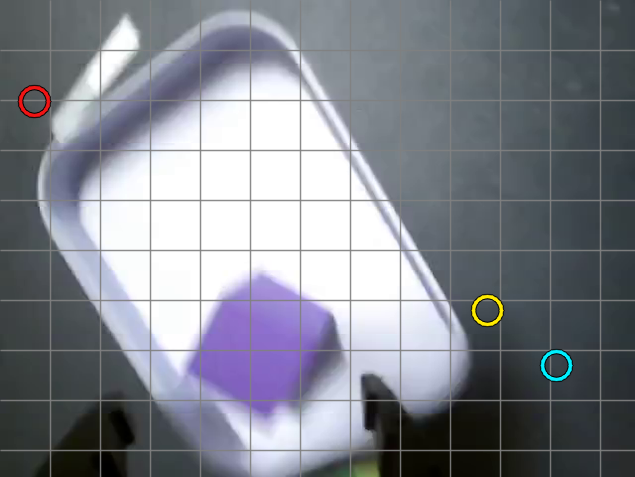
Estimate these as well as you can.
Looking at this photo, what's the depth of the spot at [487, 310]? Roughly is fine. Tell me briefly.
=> 4 inches from the camera.
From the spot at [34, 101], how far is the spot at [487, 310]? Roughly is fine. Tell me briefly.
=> The distance is about 7 inches.
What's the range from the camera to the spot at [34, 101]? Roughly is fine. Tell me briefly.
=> It's 5 inches away.
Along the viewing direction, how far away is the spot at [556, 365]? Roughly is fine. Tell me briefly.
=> The spot at [556, 365] sits about 4 inches away.
